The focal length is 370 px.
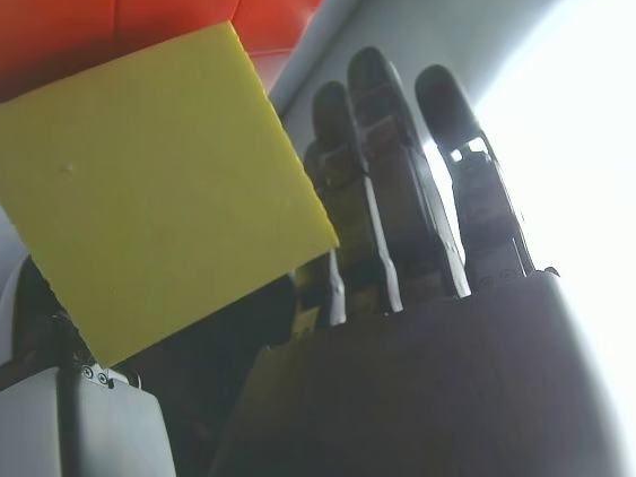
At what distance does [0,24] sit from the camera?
0.079 metres

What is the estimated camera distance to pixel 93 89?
0.089m

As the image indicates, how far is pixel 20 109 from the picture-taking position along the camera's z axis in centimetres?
8.7

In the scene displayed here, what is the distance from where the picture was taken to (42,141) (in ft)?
0.284

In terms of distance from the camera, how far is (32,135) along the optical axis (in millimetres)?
86
